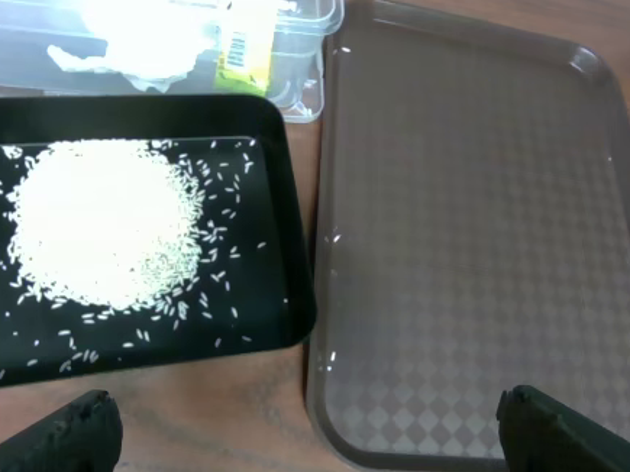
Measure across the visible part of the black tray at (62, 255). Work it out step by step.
Real span ≈ 18.5 cm
Edges: (41, 99), (79, 374)
Span in pixels = √((79 - 41)² + (374 - 99)²) = 278 px
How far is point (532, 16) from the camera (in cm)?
50.0
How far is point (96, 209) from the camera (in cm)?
32.7
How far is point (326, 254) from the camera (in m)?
0.349
